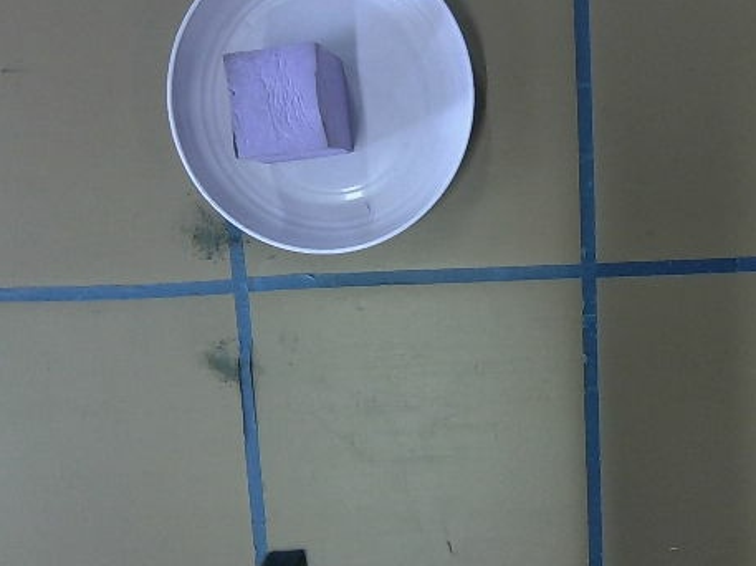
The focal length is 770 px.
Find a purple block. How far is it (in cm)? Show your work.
Pixel: (287, 90)
Opposite edges: (232, 110), (346, 95)
Size in the image = sqrt((346 - 232)^2 + (110 - 95)^2) = 115 px
Real size: about 7.4 cm
Depth = focal length * real size / size in the image = 770 * 7.4 / 115 = 49.5 cm
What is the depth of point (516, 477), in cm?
53.7
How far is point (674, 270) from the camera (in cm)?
51.3
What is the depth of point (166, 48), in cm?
51.7
